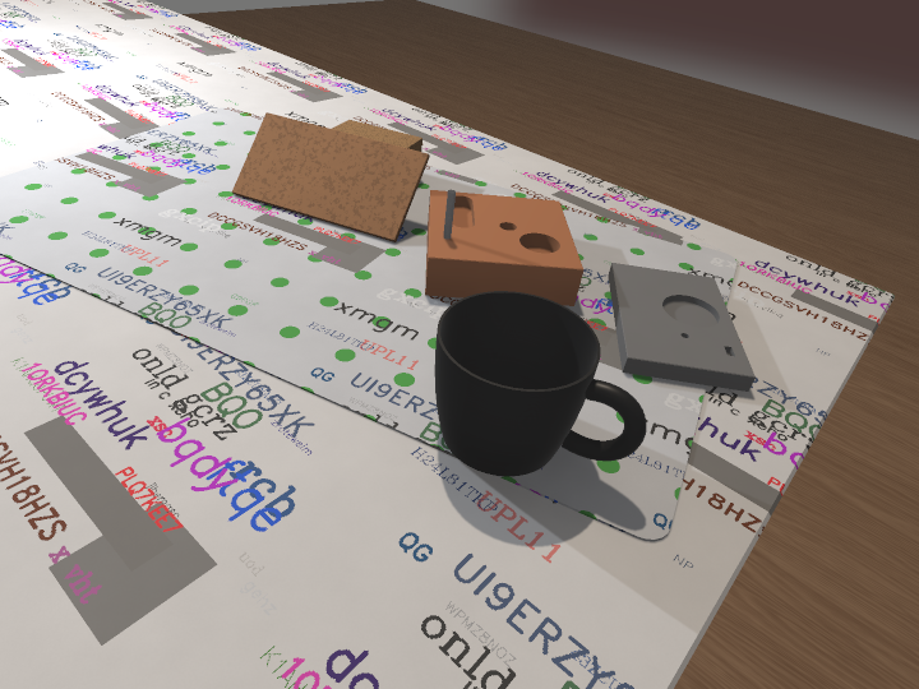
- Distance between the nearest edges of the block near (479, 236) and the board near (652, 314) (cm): 2.8
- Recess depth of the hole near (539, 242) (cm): 1.1
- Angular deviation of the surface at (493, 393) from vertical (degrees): 0
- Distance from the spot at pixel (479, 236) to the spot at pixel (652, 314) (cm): 13.1
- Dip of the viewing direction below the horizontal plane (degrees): 38
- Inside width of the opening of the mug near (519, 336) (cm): 7.4
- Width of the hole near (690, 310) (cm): 3.9
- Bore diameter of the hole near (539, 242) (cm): 2.9
